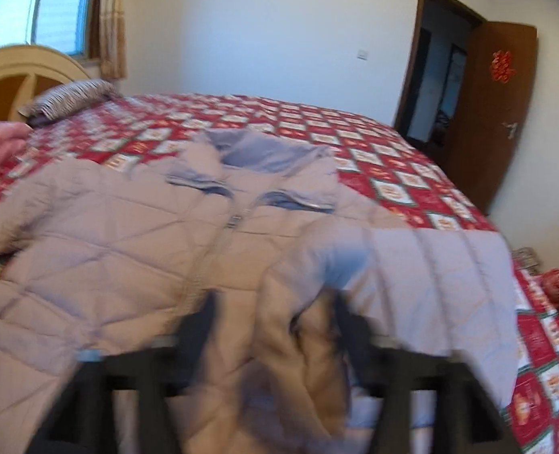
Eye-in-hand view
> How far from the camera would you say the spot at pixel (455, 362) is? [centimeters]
5.4
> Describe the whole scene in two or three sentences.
A pale quilted jacket is spread out on a bed with a red patterned cover, with one sleeve folded across its front. Two dark, blurry gripper parts show at the bottom edge. Behind the bed are a plain light wall, a curtained window on the left and an open brown door with a red decoration on the right.
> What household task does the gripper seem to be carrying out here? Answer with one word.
Folding
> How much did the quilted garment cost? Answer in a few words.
Can't tell from the photo.
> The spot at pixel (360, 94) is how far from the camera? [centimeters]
189.3
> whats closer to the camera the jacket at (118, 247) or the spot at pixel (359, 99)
jacket at (118, 247)
